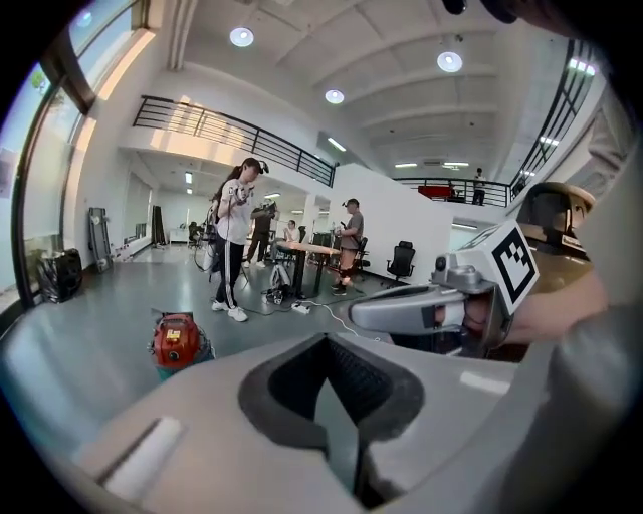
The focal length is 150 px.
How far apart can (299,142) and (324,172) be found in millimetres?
1452

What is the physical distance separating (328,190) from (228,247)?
492.7 centimetres

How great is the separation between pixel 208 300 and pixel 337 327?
1573 mm

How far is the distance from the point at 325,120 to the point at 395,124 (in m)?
2.969

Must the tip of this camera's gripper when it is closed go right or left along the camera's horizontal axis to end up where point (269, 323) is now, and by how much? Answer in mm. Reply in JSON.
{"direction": "left", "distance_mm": 569}

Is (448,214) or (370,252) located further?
(370,252)

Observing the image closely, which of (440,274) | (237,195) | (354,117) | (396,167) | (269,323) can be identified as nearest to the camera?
(440,274)

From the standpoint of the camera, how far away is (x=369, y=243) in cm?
433.1

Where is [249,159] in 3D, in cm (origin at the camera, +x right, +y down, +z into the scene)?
(-70.1, -93.2, 119.2)

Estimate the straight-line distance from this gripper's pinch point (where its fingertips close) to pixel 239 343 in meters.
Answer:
1.346

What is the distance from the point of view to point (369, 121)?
16.507ft

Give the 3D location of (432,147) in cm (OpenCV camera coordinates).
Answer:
(498.0, -515.1, 519.4)

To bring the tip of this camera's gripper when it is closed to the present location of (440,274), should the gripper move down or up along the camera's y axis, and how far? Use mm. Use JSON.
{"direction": "up", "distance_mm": 35}

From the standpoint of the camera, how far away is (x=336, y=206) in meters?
5.213

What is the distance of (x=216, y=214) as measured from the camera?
1.197 metres

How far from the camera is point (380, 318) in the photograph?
0.118 metres

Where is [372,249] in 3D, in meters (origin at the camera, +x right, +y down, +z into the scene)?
(1.372, -0.255, 4.260)

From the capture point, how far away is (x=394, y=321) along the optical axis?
0.113 meters

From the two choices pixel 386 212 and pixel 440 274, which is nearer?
pixel 440 274

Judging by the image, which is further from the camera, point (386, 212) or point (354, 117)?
point (354, 117)

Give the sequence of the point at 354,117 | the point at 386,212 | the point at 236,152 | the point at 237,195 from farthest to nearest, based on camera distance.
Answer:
the point at 354,117 → the point at 386,212 → the point at 236,152 → the point at 237,195

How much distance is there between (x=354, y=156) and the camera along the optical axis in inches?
246.19

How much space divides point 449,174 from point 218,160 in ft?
31.410

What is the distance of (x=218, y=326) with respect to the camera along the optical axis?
118.0 centimetres

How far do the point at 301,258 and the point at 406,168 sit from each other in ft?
28.965

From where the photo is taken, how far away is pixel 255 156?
3.328 m

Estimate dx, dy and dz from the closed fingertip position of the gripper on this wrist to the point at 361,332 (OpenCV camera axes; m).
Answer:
(0.385, 0.750, 1.406)
